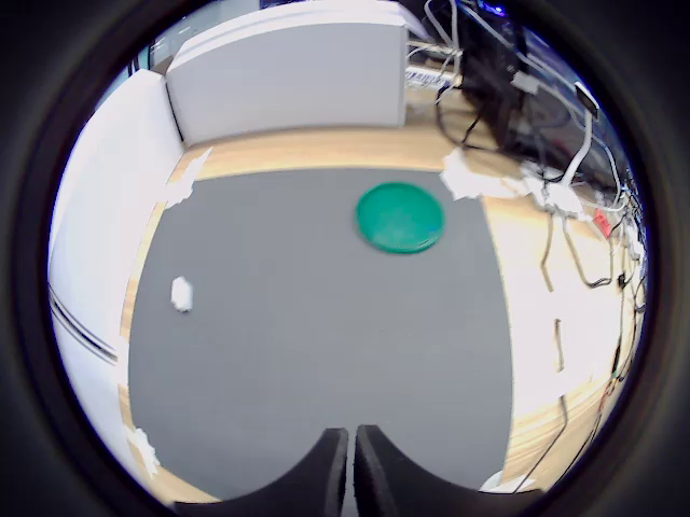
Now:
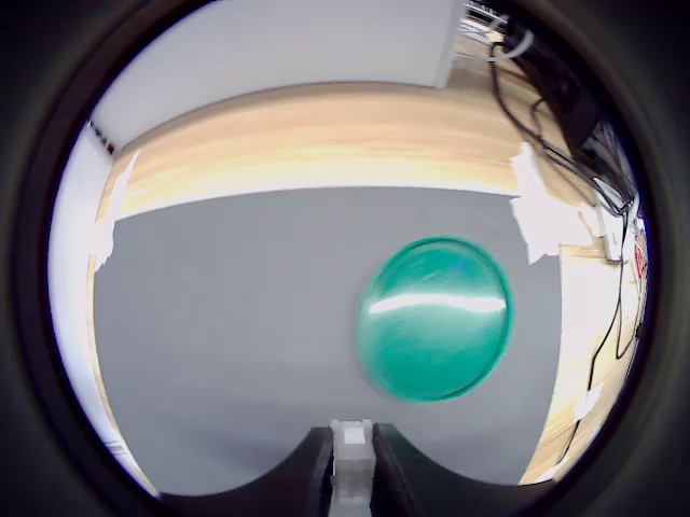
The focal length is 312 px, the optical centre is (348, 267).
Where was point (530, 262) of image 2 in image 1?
[455, 199]
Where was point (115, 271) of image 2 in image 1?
[187, 209]
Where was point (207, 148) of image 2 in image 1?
[268, 150]
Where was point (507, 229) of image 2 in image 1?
[436, 185]
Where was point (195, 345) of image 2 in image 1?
[252, 235]
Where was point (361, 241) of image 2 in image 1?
[354, 188]
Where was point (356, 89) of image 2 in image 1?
[354, 128]
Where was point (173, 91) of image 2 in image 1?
[244, 111]
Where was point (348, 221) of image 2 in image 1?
[348, 180]
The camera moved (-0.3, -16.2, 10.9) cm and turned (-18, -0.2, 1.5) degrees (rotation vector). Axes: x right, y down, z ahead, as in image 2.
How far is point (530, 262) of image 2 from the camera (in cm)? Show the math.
In image 1: (455, 199)
Lens distortion: too large to triangulate
Depth ≈ 15.6 cm
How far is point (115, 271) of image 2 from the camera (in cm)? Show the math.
In image 1: (187, 209)
Lens distortion: too large to triangulate
Depth ≈ 16.8 cm
